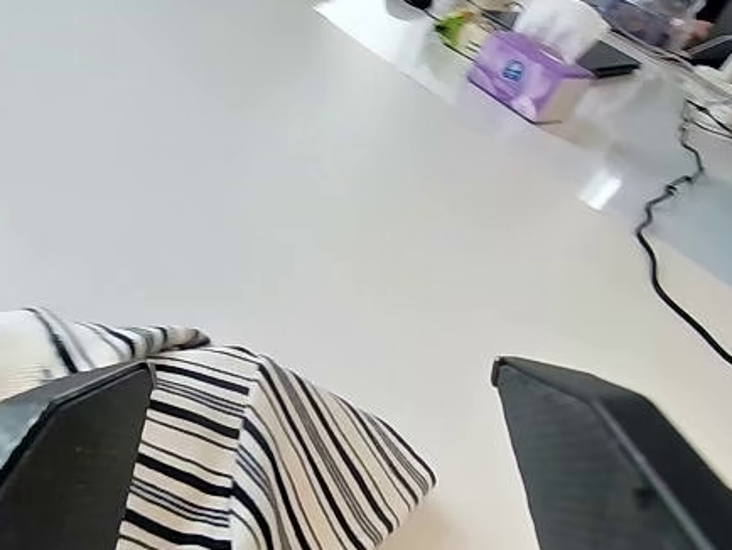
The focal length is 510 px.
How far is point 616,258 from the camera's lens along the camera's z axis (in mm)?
455

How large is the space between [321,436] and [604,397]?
13.7 cm

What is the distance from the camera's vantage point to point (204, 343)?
0.22 m

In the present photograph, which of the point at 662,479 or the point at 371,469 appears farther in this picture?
the point at 371,469

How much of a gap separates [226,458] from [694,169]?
0.73 metres

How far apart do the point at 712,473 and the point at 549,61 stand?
662 millimetres

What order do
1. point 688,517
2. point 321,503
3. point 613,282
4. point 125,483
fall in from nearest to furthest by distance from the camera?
point 688,517, point 125,483, point 321,503, point 613,282

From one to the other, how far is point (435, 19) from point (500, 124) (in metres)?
0.30

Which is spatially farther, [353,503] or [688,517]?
[353,503]

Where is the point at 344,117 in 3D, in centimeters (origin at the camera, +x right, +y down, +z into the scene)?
(-2.0, -14.0, 48.4)

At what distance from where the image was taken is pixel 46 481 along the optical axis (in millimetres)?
60

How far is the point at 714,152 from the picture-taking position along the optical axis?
0.78m

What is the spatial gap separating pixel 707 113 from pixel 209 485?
1032 mm

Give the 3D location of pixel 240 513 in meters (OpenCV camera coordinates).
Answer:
(-0.040, 0.076, 0.154)

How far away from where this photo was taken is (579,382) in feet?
0.26

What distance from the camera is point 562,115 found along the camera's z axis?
68.1 cm

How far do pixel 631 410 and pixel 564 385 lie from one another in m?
0.01

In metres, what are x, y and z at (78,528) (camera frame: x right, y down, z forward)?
(-0.041, 0.036, 0.066)

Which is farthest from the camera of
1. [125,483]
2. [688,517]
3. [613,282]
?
[613,282]

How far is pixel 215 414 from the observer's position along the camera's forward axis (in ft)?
0.58

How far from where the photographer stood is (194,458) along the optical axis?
6.40 inches

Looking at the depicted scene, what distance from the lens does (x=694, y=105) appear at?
0.93m

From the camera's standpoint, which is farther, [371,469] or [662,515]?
[371,469]
